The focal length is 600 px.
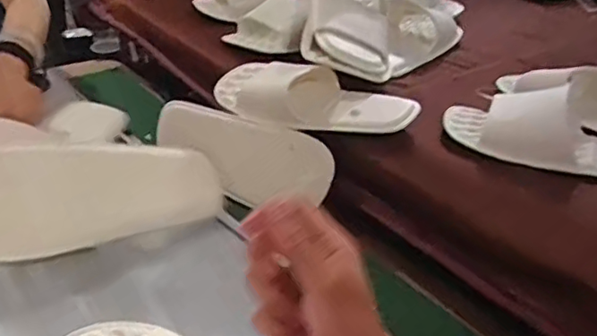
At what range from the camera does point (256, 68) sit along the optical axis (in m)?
0.697

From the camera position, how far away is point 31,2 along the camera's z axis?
2.814 ft

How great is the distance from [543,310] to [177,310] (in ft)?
0.990

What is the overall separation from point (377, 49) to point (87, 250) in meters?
0.385

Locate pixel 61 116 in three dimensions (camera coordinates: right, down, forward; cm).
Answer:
(-31.8, -7.0, 78.6)

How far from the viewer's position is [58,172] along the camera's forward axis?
22.08 inches

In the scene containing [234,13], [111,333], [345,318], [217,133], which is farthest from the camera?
[234,13]

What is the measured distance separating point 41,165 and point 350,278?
337mm

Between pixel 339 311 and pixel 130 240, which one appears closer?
pixel 339 311

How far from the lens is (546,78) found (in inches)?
27.49

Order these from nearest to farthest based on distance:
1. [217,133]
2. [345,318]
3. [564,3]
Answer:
[345,318] → [217,133] → [564,3]

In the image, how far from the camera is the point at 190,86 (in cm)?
80.5

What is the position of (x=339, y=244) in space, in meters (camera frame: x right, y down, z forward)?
(0.026, 0.049, 0.384)

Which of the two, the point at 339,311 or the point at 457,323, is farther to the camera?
the point at 457,323

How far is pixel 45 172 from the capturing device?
555 millimetres

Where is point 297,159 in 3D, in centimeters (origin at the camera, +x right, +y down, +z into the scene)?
(-0.1, -0.9, 63.8)

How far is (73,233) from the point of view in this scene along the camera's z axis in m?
0.568

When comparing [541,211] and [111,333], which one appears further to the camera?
[541,211]

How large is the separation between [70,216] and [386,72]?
1.229 feet

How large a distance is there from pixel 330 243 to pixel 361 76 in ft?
1.075

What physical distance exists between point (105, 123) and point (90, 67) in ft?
0.922

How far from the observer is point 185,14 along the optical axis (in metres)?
0.893

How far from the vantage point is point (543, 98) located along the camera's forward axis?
566mm
